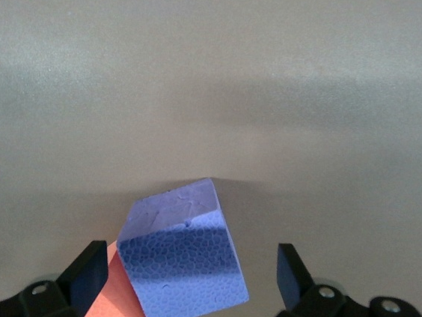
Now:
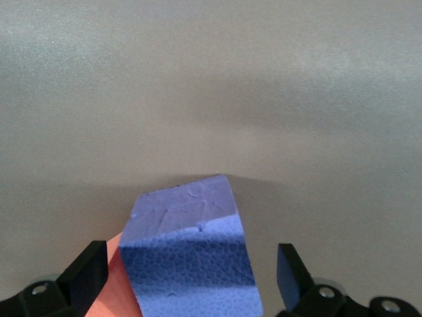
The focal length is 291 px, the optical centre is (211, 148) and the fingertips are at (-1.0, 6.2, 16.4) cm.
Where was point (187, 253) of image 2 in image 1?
[177, 247]
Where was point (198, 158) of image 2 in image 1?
[187, 164]
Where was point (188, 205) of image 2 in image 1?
[177, 206]
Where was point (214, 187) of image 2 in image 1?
[200, 189]
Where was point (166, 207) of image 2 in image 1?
[158, 210]
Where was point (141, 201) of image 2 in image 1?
[136, 206]
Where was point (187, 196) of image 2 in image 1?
[176, 199]
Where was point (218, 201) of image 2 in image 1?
[203, 201]
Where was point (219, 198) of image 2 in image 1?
[204, 198]
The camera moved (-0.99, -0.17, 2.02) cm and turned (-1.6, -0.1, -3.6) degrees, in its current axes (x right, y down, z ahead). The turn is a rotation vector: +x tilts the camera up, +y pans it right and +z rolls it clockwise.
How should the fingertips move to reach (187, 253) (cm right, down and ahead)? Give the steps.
Match in image 1: (177, 247)
Lens distortion: small
With the camera's turn undone = (177, 247) rotated by (1.6, 0.1, 3.6) degrees = (172, 236)
Parallax in y = 236 - 253 = -17 px
Pixels from centre = 236 - 148 = 88 px
Depth = (focal length * move down - pixels from centre * move ahead) / parallax = (291 * (-0.17) - 88 * 2.02) / (-17) = (-49.47 - 177.76) / (-17) = -227.23 / (-17) = 13.4 cm
Right of the camera = (x - centre x) * depth / focal length = (187 - 211) * 13.4 / 291 = -1.1 cm
Down from the camera = (y - centre y) * depth / focal length = (253 - 148) * 13.4 / 291 = 4.8 cm
From the fingertips = (right, down, depth) - fingertips = (-1.1, 4.8, 13.4) - (-1.0, 6.2, 16.4) = (-0.1, -1.4, -3.0) cm
Between the fingers? maybe
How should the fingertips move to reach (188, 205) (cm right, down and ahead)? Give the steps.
Match in image 1: (177, 206)
Lens distortion: small
With the camera's turn undone = (177, 206) rotated by (1.6, 0.1, 3.6) degrees = (174, 195)
Parallax in x = 174 - 188 = -14 px
Pixels from centre = 174 - 211 = -37 px
Depth = (focal length * move right - pixels from centre * move ahead) / parallax = (291 * (-0.99) - (-37) * 2.02) / (-14) = (-288.09 - (-74.74)) / (-14) = -213.35 / (-14) = 15.2 cm
Right of the camera = (x - centre x) * depth / focal length = (188 - 211) * 15.2 / 291 = -1.2 cm
Down from the camera = (y - centre y) * depth / focal length = (205 - 148) * 15.2 / 291 = 3.0 cm
From the fingertips = (right, down, depth) - fingertips = (-1.2, 3.0, 15.2) - (-1.0, 6.2, 16.4) = (-0.2, -3.2, -1.2) cm
Between the fingers? no
